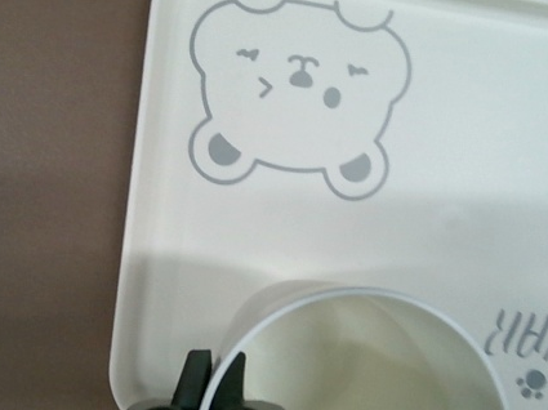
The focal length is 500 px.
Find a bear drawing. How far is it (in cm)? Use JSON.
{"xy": [294, 88], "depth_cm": 23.0}
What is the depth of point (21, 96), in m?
0.220
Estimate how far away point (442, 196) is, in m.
0.241
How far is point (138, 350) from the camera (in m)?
0.226
